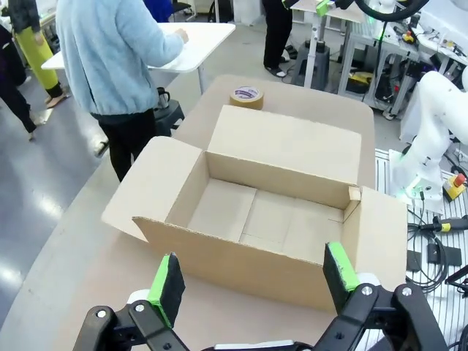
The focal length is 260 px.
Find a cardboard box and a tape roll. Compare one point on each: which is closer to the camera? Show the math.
Cardboard box: at (247, 210), depth: about 60.6 cm
Tape roll: at (246, 96), depth: about 79.0 cm
Depths: 60.6 < 79.0
Answer: cardboard box
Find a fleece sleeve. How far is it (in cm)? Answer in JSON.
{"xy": [158, 47], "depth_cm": 73.4}
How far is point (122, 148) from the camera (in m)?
1.155
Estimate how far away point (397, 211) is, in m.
0.478
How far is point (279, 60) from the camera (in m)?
2.238
